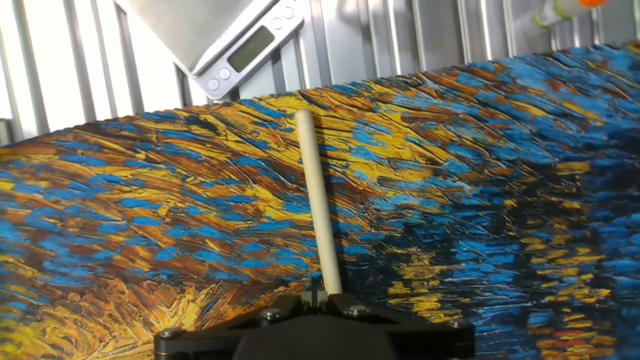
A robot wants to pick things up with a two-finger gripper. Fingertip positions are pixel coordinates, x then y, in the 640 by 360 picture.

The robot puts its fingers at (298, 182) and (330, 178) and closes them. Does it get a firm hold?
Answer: Yes

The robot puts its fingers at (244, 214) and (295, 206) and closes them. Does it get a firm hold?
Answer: No

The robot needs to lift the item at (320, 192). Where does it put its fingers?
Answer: [[295, 196], [338, 189]]

